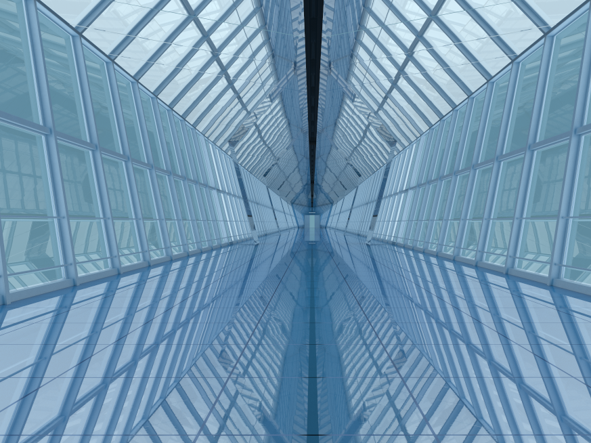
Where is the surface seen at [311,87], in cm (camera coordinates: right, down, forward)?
(33, -282, 1229)

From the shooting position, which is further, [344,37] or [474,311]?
[344,37]

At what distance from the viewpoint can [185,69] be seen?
40.9 ft

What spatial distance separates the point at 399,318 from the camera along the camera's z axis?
6.00m

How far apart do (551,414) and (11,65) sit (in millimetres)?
39020

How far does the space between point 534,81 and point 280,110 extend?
22404mm

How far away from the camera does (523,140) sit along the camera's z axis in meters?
29.2

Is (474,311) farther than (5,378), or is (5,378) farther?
(474,311)

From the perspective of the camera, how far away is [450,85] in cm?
1446

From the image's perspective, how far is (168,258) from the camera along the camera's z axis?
584 inches

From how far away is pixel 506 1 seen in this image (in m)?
8.23

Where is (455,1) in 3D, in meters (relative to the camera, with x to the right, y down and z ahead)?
(2.33, -3.07, 7.79)

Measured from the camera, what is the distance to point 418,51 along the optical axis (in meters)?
10.3

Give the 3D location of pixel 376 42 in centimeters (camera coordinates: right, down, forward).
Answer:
(136, -288, 918)

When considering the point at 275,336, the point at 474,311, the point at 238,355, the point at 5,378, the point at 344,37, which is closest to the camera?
the point at 5,378

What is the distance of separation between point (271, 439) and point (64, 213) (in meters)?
7.20

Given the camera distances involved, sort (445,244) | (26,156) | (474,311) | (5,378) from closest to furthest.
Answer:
(5,378)
(474,311)
(445,244)
(26,156)

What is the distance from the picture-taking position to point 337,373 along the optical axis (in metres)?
3.91

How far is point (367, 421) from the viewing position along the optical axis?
3029 mm

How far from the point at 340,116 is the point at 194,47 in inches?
255

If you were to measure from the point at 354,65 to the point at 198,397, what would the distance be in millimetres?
8119

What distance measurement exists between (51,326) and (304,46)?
5294 mm
